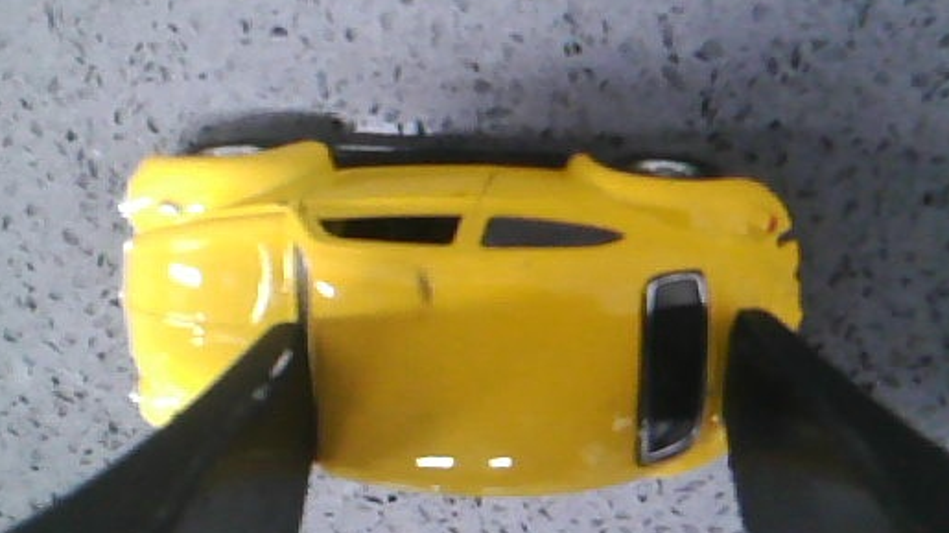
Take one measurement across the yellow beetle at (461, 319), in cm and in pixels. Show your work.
True span ≈ 8.1 cm
Edge pixels: (123, 295), (726, 338)
Span in pixels = √((726 − 123)² + (338 − 295)²) = 605 px
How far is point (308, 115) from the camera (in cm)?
15.1
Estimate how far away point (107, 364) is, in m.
0.163
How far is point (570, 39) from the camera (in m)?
0.144
